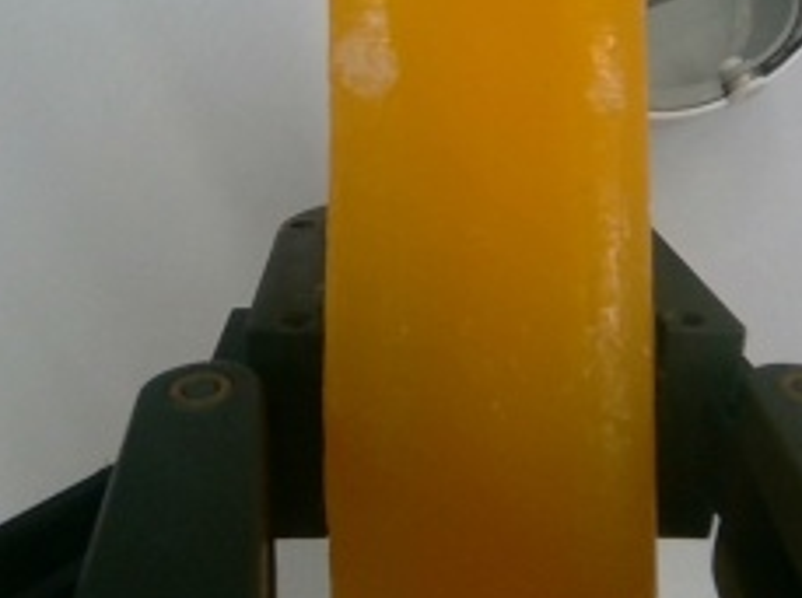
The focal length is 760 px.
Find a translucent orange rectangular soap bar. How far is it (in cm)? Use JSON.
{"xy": [492, 319], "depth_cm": 6.9}
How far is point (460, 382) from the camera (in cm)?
6.9
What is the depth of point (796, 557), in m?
0.058
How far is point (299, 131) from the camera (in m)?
0.215
